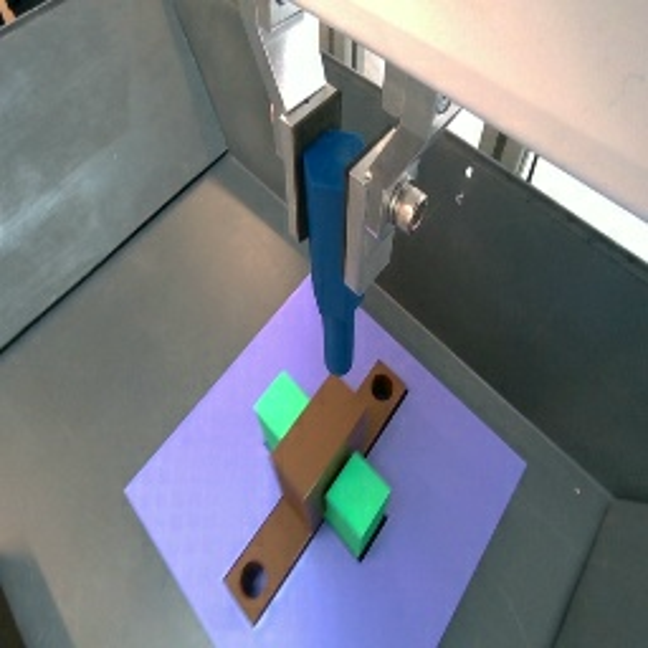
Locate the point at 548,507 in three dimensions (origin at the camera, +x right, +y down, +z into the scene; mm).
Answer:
(207, 123, 349)

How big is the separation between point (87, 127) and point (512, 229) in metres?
0.477

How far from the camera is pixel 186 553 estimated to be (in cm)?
29.6

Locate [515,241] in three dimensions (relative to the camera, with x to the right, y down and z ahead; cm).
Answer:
(16.3, -5.0, 32.2)

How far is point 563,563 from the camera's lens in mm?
331

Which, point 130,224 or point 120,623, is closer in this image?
point 120,623

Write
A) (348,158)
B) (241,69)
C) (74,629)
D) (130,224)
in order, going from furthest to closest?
(130,224)
(241,69)
(74,629)
(348,158)

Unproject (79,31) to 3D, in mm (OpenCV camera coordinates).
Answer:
(-283, -262, 467)

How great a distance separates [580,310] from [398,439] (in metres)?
0.161

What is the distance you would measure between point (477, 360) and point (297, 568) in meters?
0.234

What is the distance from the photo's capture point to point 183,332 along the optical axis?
44.0cm

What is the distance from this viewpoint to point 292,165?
0.446 ft

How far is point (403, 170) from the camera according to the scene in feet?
0.349

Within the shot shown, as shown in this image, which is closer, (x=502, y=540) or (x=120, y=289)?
(x=502, y=540)

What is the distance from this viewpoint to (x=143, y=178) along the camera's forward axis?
19.81 inches

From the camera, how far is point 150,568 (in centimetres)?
34.2

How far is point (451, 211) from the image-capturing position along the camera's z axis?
35.4 cm

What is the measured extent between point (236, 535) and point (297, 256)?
257 mm

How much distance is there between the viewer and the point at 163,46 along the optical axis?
0.513m

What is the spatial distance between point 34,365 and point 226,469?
0.267 metres

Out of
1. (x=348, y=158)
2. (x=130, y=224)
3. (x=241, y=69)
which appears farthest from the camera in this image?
(x=130, y=224)

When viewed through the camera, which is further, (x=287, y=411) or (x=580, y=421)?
(x=580, y=421)

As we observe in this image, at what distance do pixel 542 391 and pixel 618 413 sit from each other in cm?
5.7
